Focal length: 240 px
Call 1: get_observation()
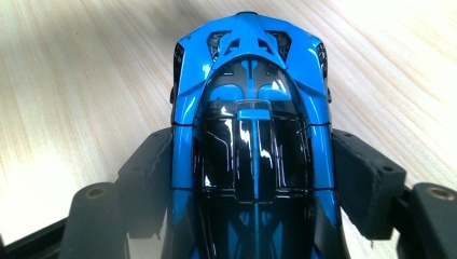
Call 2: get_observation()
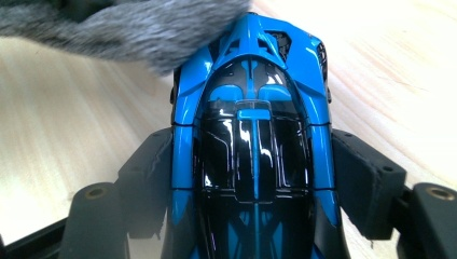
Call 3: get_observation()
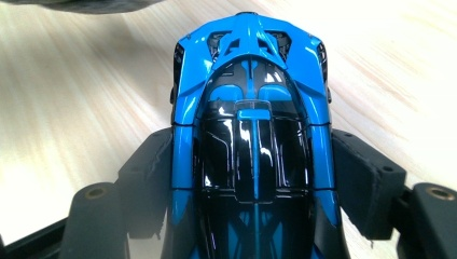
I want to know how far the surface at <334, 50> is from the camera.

22.0 cm

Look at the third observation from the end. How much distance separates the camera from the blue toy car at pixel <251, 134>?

7.9 cm

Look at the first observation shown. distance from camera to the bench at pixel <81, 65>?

20.0 cm

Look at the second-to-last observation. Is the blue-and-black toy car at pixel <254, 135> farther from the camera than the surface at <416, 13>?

No

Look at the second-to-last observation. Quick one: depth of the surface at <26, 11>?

11.0 cm

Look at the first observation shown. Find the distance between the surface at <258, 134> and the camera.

7.8 cm

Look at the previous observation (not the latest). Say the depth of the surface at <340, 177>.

7.9 cm

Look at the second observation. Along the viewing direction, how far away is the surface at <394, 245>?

14.0 cm

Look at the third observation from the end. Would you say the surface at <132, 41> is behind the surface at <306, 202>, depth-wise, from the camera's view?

Yes

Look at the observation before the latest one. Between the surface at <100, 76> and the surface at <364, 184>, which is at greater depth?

The surface at <100, 76>

